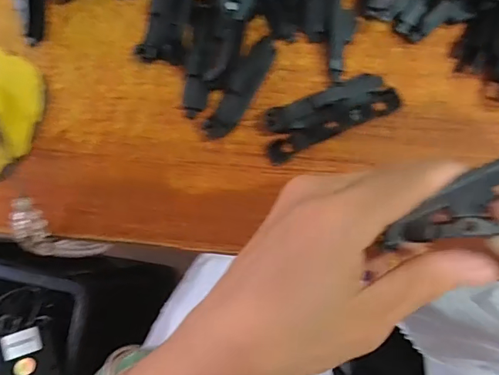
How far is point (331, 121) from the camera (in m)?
0.253
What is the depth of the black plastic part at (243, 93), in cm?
26.7
